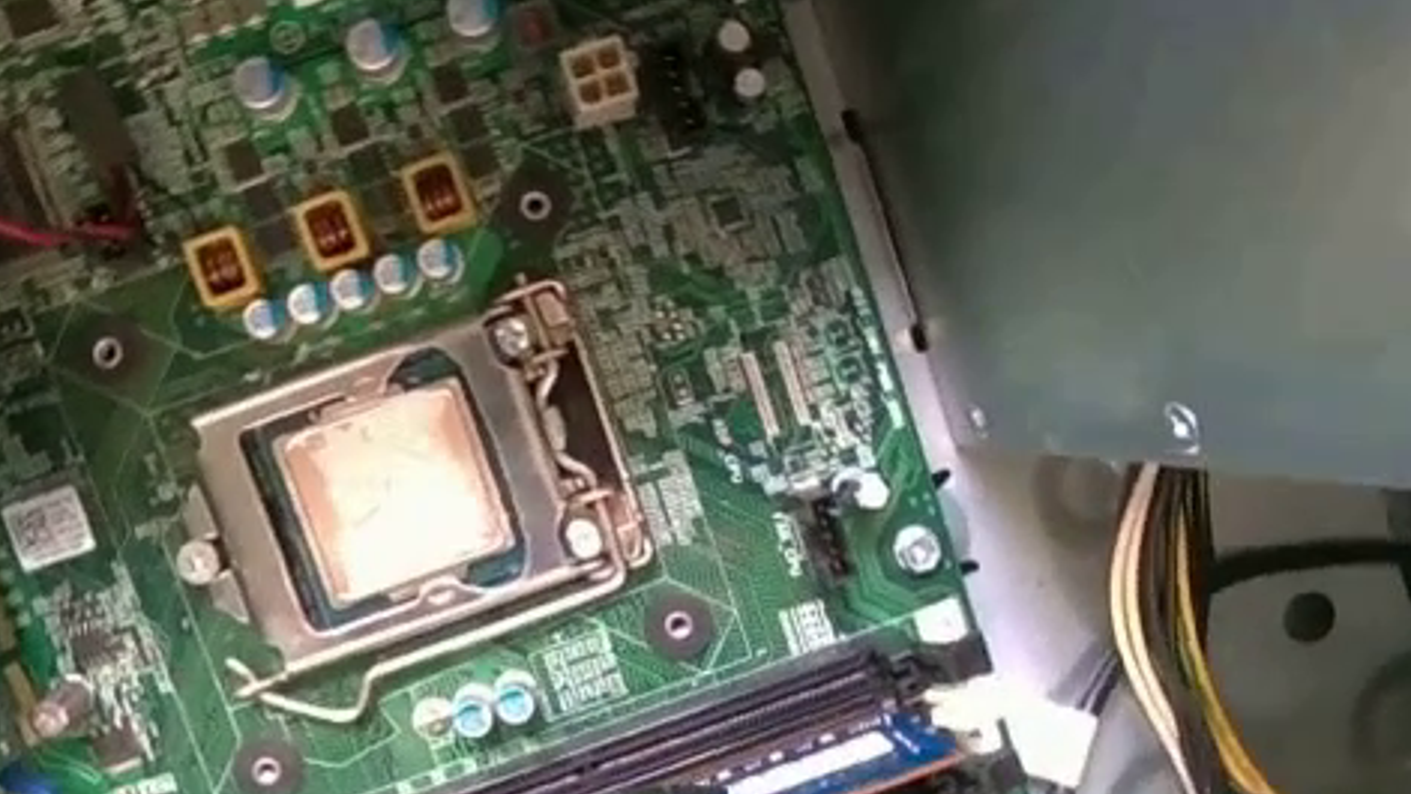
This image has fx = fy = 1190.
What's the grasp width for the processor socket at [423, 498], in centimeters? It measures about 5.0 centimeters.
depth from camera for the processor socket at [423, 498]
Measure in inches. Somewhere near 7.7 inches.
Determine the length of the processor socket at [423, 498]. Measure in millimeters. Probably 72 millimeters.
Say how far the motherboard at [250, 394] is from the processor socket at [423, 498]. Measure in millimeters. Estimated: 34 millimeters.
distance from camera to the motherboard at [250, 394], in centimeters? It's about 19.5 centimeters away.
